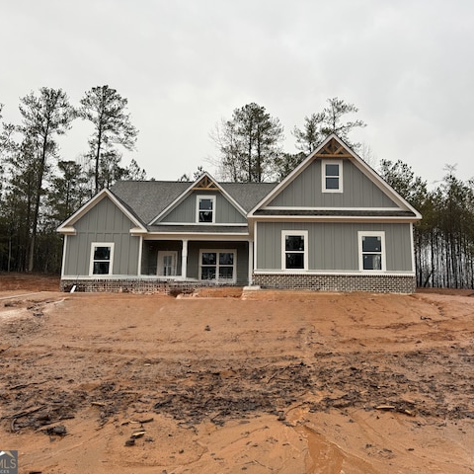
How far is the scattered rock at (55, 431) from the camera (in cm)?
449.0
